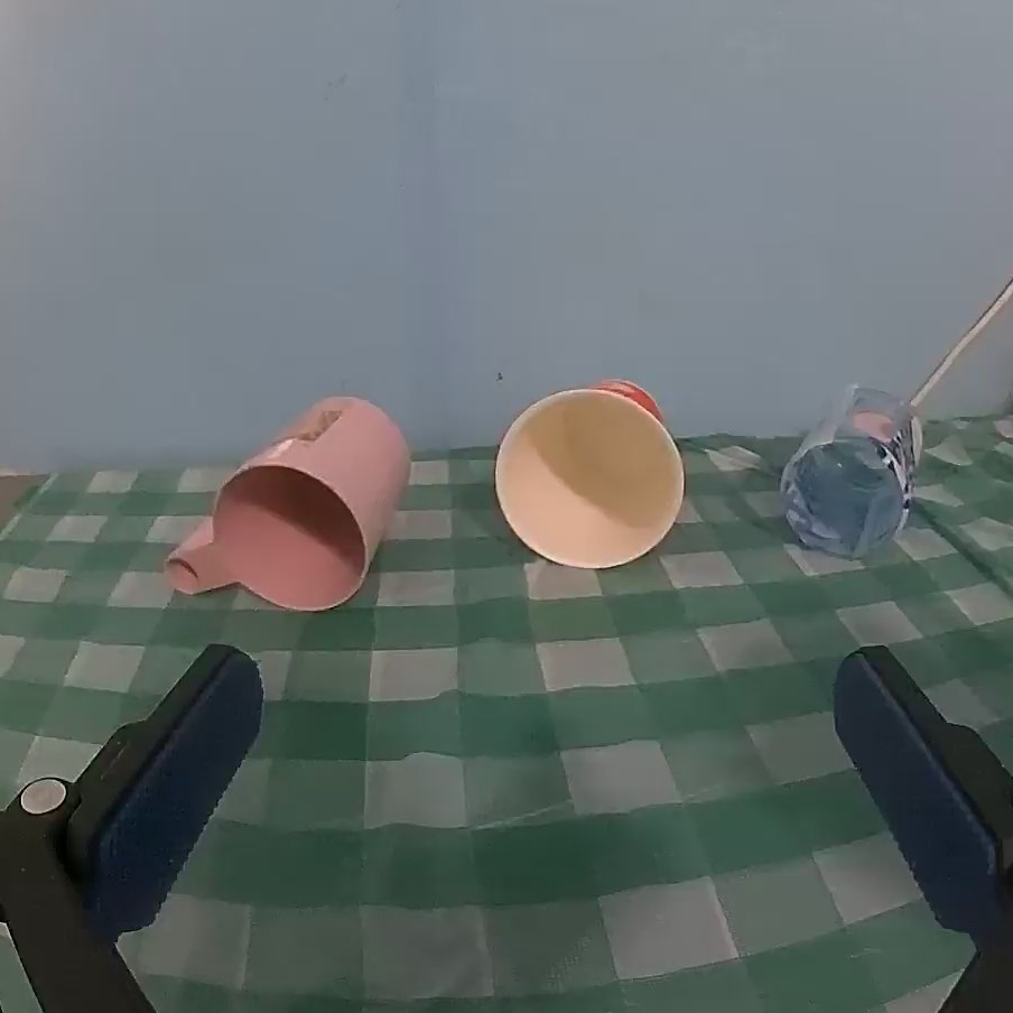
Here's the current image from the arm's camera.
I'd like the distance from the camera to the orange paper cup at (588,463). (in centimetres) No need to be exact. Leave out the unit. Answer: 37
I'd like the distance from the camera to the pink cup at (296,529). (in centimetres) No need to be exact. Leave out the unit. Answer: 32
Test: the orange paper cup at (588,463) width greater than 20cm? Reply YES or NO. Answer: NO
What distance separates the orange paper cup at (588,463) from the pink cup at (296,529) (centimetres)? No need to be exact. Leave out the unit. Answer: 15
